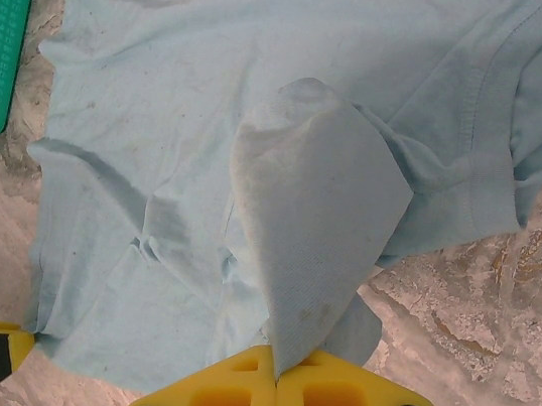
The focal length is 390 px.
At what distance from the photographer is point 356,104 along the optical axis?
0.260 m

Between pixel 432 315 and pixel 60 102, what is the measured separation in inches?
17.15

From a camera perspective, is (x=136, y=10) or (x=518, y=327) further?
(x=136, y=10)

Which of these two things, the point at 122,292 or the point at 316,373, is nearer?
the point at 316,373

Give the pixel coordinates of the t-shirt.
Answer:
(315, 214)

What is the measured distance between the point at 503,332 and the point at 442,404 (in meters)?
0.054

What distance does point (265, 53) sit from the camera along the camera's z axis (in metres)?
0.320

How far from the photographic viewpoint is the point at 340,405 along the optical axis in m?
0.072

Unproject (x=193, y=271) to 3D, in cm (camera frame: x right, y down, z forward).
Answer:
(-6.3, 5.6, 31.9)

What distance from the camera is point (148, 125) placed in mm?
372

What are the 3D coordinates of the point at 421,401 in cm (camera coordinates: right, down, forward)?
(2.5, 3.3, 6.4)

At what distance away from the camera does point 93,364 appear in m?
0.361

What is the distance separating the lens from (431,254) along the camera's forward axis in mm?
238

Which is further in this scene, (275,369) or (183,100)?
(183,100)

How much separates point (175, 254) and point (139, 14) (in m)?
0.250

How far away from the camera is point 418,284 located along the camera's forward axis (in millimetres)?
239

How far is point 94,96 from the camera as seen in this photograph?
41.8 cm

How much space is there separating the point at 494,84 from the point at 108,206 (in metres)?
0.335
